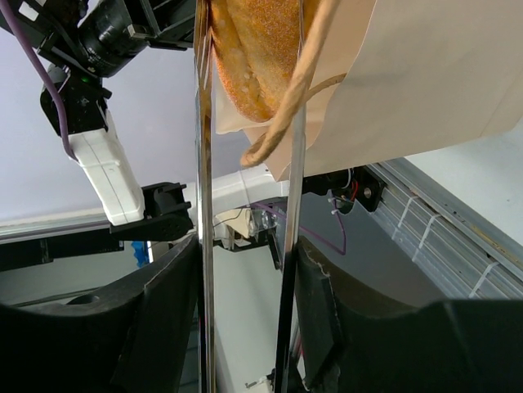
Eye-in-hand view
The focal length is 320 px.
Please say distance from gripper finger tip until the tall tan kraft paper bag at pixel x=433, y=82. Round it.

It's 20 cm.

